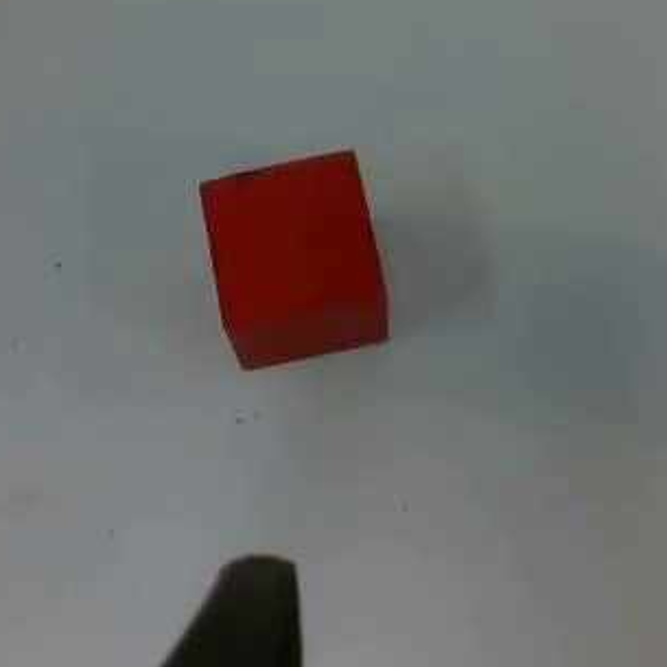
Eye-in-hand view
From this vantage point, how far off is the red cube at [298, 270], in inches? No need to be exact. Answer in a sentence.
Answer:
Measured from the camera, the red cube at [298, 270] is 16 in away.
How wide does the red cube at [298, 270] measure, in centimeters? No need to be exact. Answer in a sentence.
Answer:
Side to side, the width of the red cube at [298, 270] is about 5 cm.
